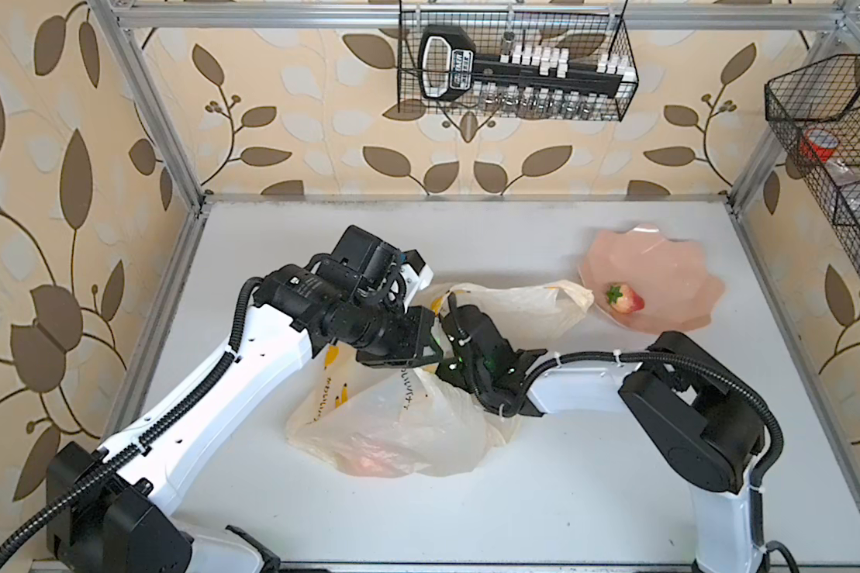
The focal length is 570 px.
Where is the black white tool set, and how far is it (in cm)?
(499, 78), 85.4 cm
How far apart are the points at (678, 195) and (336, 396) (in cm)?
86.9
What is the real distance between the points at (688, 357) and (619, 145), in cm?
69.9
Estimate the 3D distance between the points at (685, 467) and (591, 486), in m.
0.352
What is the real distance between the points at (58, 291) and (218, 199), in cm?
45.5
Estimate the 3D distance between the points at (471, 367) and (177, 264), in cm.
73.5
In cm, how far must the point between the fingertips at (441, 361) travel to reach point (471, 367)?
4.1
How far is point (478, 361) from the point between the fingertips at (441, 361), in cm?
4.8
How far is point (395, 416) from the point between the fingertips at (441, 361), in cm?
9.4
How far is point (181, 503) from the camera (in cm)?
44.1
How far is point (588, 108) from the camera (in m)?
0.893
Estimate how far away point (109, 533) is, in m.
0.396
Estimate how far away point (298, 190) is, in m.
1.265
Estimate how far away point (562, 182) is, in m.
1.225
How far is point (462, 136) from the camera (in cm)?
114.1
